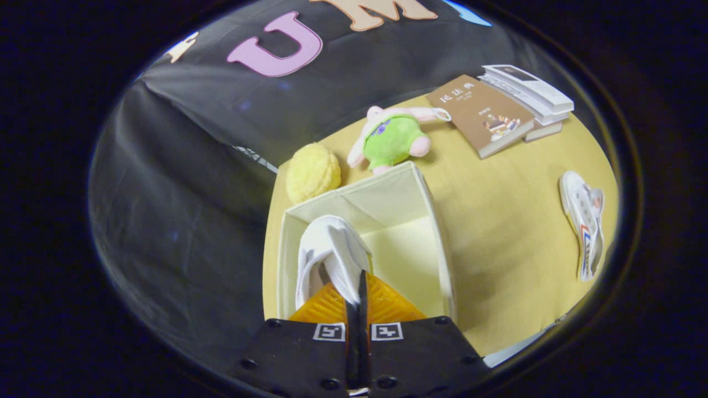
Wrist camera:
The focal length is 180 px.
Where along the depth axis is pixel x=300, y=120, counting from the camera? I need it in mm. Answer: 642 millimeters
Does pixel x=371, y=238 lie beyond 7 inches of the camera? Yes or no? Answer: yes
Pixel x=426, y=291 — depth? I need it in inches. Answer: 10 inches
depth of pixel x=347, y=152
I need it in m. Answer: 0.52 meters
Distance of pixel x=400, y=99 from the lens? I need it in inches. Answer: 23 inches
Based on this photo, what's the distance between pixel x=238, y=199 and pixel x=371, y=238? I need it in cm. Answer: 64 centimeters
